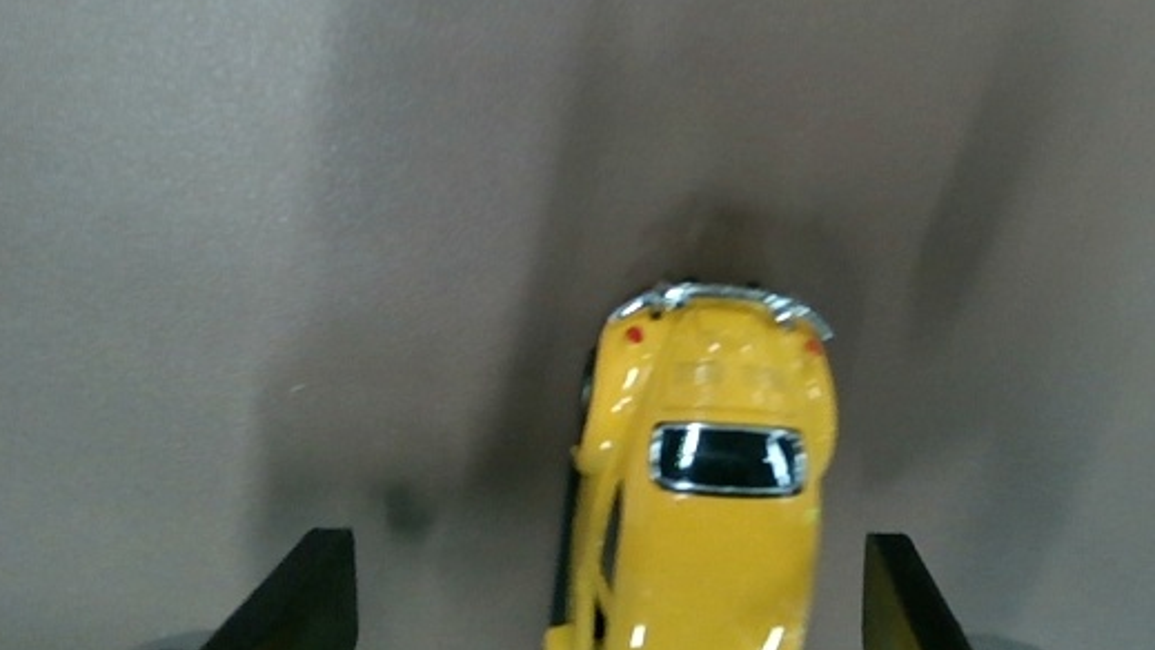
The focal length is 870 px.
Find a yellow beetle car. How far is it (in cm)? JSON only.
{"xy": [702, 452], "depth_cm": 13.4}
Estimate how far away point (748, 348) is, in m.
0.140
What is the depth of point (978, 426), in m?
0.181
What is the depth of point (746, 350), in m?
0.140
